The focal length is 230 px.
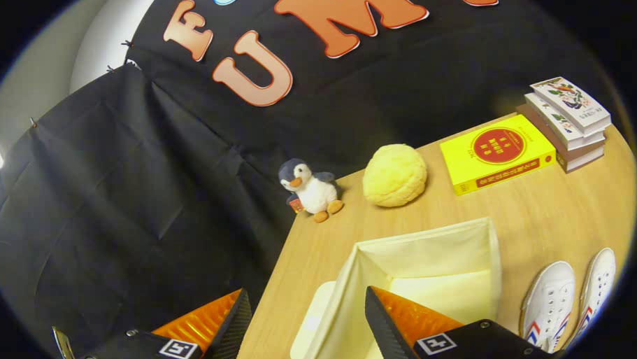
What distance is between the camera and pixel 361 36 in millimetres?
543

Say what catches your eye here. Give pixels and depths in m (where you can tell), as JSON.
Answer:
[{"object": "pale lid", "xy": [312, 330]}, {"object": "yellow book", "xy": [495, 153], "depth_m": 0.396}, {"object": "storage box", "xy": [426, 257], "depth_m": 0.289}, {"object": "penguin toy", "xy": [310, 189], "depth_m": 0.680}, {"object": "round yellow plush", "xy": [395, 176], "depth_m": 0.496}]

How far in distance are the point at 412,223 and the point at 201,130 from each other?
974 millimetres

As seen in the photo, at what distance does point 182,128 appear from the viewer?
0.92 meters

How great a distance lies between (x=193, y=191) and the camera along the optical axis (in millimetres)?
911

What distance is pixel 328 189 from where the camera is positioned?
68.9 centimetres

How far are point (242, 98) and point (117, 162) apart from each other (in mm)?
634

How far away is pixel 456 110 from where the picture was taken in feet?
1.98

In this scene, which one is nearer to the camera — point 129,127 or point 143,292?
point 143,292

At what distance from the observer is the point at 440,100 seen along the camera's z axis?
0.61 m

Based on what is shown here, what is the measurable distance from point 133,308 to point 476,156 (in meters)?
1.28

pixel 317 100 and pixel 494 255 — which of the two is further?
pixel 317 100

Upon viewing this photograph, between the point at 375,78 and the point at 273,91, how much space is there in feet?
1.20

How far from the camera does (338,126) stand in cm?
81.5

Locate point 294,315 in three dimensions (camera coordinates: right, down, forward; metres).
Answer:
(-0.052, 0.368, 0.450)

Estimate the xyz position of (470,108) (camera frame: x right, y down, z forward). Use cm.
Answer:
(48.3, -26.7, 57.8)

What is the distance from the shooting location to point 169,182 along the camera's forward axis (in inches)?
33.32

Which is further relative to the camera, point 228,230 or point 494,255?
point 228,230
